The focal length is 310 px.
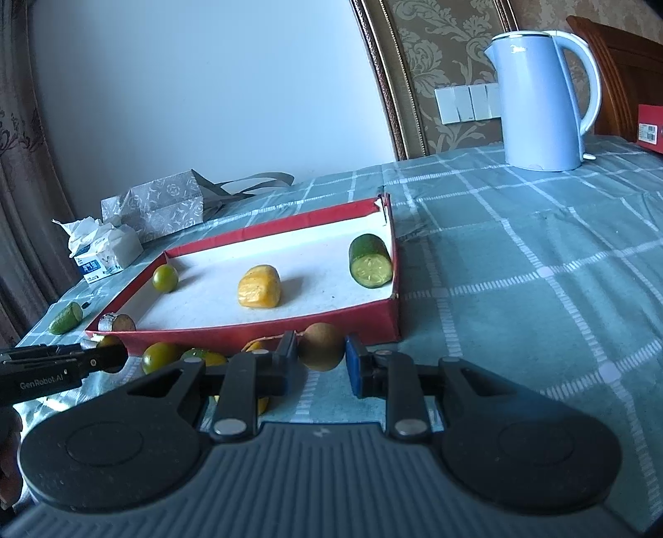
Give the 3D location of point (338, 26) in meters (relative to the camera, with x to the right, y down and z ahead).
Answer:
(0.047, -0.598, 0.611)

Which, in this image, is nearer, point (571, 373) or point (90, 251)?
point (571, 373)

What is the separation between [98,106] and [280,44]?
70.3 centimetres

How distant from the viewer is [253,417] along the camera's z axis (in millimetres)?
61

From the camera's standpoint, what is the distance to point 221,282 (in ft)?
1.111

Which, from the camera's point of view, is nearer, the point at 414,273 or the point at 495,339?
the point at 495,339

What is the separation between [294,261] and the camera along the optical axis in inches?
13.05

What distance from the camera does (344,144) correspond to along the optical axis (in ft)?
2.508

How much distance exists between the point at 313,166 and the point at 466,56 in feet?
1.653

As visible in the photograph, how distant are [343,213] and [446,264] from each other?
141mm

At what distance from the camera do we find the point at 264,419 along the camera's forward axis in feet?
0.532

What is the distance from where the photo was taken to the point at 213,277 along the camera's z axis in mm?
354

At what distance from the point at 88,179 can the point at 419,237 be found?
1.221 m

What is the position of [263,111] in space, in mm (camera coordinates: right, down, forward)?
(-153, -409, 752)

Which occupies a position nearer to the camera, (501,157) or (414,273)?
(414,273)

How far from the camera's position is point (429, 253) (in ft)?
0.905

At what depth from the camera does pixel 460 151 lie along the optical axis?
57.5 cm

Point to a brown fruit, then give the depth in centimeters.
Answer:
[322,346], 12.6 centimeters
